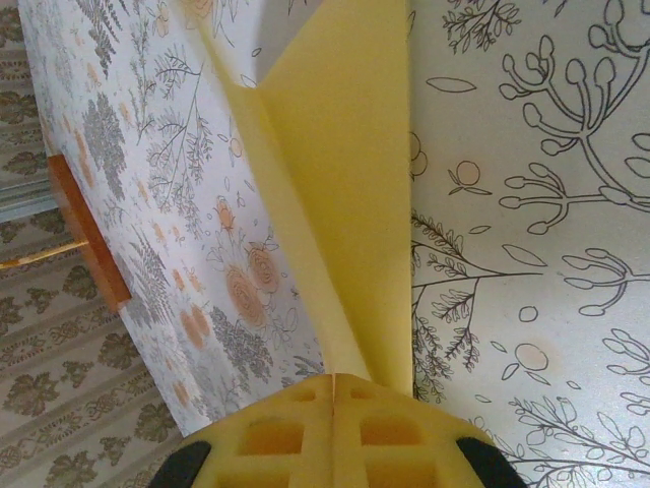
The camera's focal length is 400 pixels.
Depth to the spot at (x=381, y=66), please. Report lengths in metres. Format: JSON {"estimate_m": 0.112}
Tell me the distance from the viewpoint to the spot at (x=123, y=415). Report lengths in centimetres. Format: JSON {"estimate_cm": 66.5}
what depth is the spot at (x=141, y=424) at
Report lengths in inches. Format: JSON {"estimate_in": 26.5}
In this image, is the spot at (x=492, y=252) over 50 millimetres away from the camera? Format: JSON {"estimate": true}
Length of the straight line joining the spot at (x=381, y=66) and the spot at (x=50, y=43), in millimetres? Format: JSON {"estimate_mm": 400}
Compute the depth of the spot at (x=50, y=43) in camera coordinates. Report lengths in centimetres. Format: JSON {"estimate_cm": 36.7}
